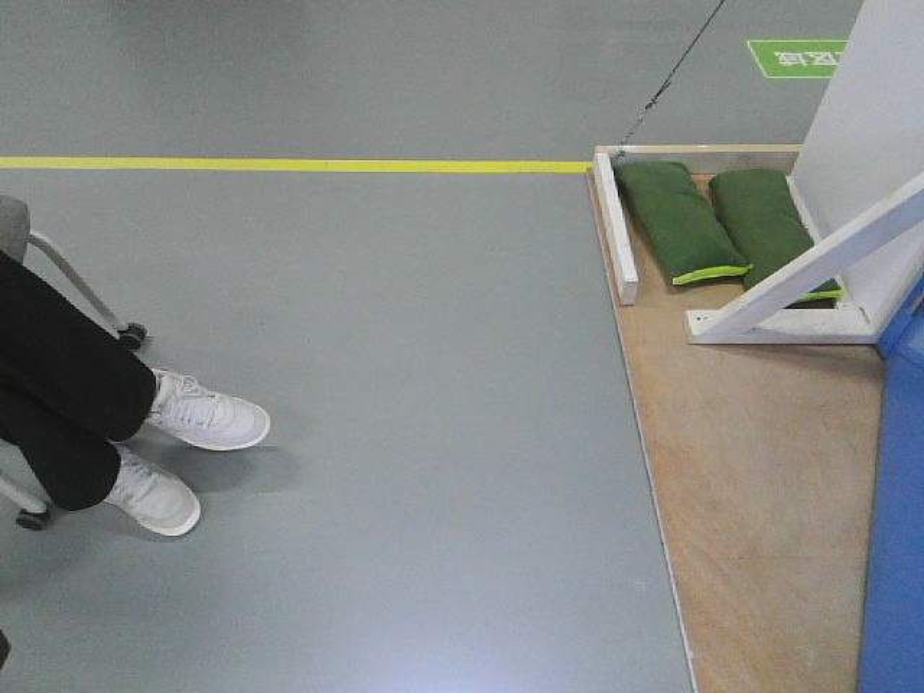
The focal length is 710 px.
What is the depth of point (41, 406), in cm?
110.3
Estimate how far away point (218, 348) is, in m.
1.678
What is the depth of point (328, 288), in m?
1.797
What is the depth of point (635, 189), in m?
1.918
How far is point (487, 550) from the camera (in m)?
1.348
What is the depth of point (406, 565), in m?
1.328
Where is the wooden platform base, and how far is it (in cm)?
(765, 451), 147.4 cm
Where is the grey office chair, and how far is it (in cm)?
(18, 240), 128.5 cm
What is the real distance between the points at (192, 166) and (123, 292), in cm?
53.9
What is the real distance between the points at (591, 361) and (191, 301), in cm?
99.7
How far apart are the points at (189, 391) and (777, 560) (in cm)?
113.5
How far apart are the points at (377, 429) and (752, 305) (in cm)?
86.2
